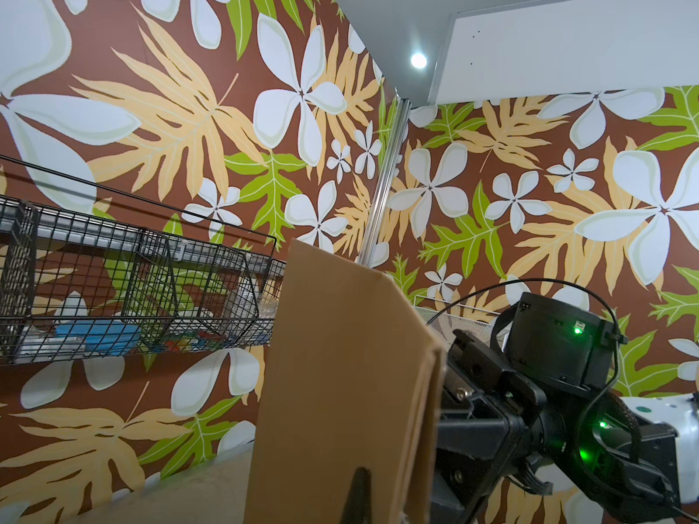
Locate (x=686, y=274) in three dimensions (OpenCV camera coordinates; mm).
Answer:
(615, 21, 478)

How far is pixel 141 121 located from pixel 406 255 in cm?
62.1

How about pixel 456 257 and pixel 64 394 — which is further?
pixel 456 257

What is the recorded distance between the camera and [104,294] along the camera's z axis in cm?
42.6

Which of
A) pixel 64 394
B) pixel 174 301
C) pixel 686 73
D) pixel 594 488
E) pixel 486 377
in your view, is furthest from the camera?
pixel 686 73

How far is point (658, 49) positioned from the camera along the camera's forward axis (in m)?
0.55

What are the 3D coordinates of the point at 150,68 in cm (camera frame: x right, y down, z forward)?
(-25.7, -23.7, 40.7)

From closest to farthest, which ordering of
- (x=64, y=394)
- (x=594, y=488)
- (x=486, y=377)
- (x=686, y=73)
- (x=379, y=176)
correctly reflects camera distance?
(x=486, y=377) → (x=594, y=488) → (x=64, y=394) → (x=686, y=73) → (x=379, y=176)

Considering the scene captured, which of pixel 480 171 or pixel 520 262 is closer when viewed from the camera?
pixel 520 262

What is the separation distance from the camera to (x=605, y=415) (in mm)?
210

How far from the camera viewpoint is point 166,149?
17.40 inches

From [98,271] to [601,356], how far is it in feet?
1.83

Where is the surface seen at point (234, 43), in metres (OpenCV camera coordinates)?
(-0.178, -0.324, 0.477)

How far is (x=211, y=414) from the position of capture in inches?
23.75

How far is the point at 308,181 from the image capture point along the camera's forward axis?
2.172 ft

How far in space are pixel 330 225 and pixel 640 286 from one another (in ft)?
2.18

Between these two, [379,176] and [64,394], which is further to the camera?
[379,176]

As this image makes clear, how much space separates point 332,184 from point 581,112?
1.923ft

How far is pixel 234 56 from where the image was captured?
1.582 feet

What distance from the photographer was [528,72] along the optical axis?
27.36 inches

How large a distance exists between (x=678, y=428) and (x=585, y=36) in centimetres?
81.0

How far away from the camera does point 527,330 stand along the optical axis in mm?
225

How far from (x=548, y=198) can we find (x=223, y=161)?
66.8 cm
